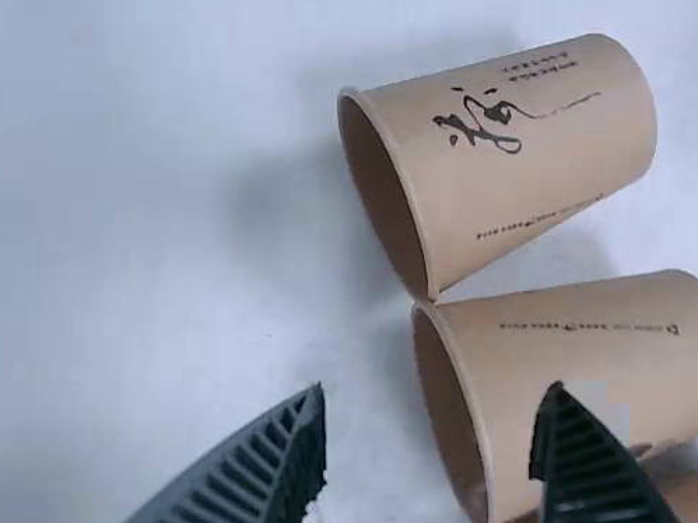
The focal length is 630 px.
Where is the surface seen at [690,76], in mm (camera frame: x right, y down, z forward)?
(137, -74, 256)

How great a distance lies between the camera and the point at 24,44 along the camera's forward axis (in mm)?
280

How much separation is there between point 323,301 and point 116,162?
10.4 cm

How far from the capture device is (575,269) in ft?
0.801

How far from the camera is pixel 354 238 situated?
0.828 ft

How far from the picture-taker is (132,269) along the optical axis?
0.842 ft

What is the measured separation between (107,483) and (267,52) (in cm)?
18.4

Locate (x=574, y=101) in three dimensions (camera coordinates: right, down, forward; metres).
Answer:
(0.069, -0.049, 0.196)

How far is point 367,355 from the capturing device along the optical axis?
0.244 metres

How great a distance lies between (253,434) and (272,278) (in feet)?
0.472

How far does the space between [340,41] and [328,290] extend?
105 mm

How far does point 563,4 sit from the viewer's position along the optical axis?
10.41 inches

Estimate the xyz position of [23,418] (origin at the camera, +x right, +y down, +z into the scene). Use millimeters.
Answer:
(-128, 62, 248)

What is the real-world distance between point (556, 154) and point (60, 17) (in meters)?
0.219

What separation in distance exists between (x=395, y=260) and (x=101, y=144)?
0.134 metres

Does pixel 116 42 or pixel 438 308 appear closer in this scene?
pixel 438 308

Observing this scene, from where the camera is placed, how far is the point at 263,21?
0.273m

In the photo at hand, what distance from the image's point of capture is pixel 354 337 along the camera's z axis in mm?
246

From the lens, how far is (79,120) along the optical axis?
0.889ft
